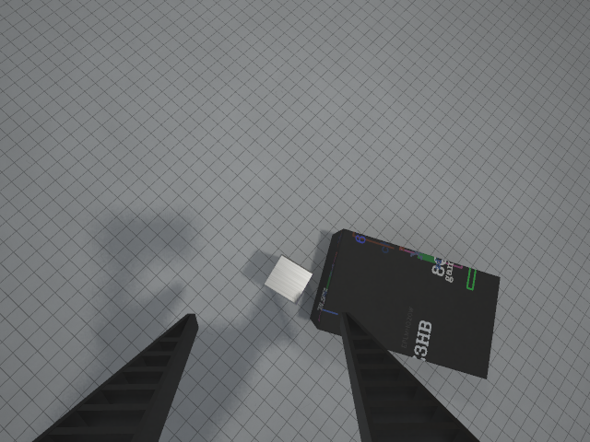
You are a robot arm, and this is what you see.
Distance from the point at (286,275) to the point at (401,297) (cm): 8
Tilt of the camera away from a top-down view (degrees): 11
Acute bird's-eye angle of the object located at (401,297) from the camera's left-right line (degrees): 17
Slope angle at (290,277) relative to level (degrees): 0
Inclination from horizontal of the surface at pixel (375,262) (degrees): 0
